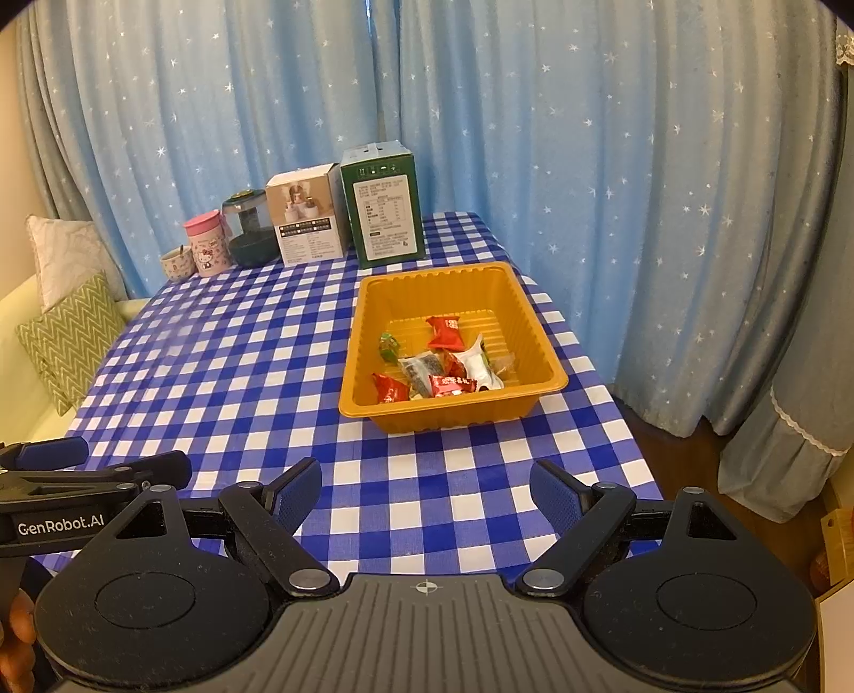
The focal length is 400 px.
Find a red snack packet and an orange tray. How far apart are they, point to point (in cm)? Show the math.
Red snack packet: pixel (446, 328), depth ≈ 50.9 cm
Orange tray: pixel (490, 304), depth ≈ 56.8 cm
Offset across the image ≈ 7.9 cm
Depth offset = 56.8 - 50.9 = 5.9 cm
Total distance = √(offset across the image² + depth offset²) = √(7.9² + 5.9²) = 9.9 cm
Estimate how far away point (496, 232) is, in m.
0.99
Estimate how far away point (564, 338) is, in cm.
50.4
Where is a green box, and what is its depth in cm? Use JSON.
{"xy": [378, 174], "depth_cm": 61.5}
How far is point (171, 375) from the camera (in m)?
0.54
